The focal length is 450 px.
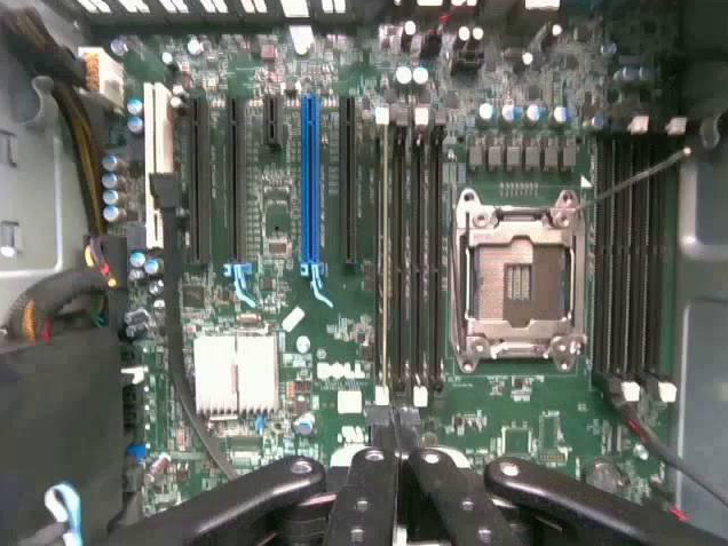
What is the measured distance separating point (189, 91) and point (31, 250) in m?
0.116

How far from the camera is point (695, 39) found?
0.246 meters

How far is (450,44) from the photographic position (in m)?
0.253

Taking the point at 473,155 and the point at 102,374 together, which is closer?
the point at 102,374

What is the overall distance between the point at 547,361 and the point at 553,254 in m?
0.062

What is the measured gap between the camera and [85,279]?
0.640 feet

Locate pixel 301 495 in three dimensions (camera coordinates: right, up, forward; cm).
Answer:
(-1.3, -4.6, 9.3)

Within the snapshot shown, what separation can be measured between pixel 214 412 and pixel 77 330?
3.28 inches

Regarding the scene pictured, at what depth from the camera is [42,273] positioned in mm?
215

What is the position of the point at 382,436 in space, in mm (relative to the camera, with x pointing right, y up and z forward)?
(6, -48, 130)

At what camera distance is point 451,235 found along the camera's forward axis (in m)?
0.255

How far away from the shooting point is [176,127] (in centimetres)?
25.2

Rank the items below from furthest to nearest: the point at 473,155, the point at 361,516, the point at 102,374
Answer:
the point at 473,155, the point at 102,374, the point at 361,516

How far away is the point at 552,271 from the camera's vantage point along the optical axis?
25.5cm

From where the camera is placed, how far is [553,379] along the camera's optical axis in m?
0.260

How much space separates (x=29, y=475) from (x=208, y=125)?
0.604ft

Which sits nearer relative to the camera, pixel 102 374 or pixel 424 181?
pixel 102 374

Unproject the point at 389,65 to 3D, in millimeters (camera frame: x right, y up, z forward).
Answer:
(14, 116, 253)

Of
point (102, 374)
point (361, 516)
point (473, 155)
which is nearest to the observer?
point (361, 516)

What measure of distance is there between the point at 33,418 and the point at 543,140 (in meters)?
0.276

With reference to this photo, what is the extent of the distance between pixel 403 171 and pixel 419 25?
0.081 m

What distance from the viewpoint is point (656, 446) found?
0.222m

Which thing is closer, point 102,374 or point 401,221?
point 102,374
